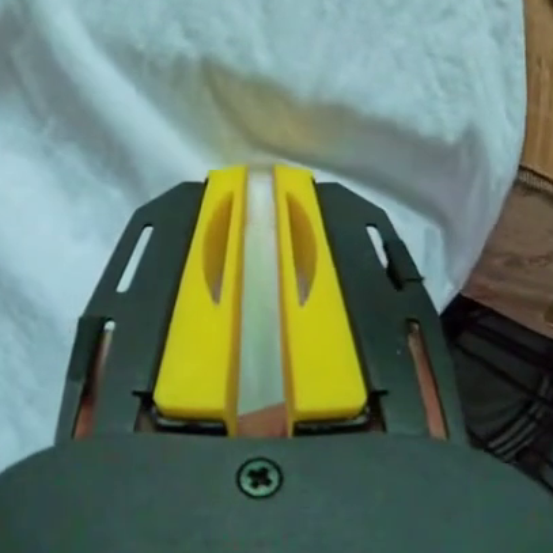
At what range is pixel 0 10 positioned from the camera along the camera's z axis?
136mm

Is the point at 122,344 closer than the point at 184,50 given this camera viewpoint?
Yes

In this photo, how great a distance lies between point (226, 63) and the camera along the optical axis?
15.3 centimetres

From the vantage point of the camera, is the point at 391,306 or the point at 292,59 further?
the point at 292,59

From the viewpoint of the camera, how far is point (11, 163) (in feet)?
0.513

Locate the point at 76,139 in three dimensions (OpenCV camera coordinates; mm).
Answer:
(-94, -61, 155)

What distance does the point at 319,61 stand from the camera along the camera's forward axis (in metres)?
0.156

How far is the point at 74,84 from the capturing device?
0.147 metres

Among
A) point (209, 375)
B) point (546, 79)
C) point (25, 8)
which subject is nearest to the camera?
point (209, 375)

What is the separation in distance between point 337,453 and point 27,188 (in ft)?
0.586

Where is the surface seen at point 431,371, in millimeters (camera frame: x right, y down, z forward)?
(30, 20, 72)

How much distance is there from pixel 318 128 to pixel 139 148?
0.082 meters

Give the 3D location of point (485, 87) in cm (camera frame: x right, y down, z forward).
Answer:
(10.7, -9.0, 15.9)

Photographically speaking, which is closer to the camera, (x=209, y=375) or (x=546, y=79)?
(x=209, y=375)

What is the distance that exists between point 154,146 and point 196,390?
12.5 cm

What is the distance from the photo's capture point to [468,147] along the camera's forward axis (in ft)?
0.530

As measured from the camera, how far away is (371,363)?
7.2 centimetres

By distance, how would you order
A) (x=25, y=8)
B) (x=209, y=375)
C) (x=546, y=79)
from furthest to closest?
(x=546, y=79) → (x=25, y=8) → (x=209, y=375)

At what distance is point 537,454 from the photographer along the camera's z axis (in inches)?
27.26

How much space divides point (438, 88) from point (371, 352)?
0.146m

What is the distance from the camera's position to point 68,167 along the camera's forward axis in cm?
15.9

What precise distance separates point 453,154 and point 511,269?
0.128m

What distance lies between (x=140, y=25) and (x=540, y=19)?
0.243 m
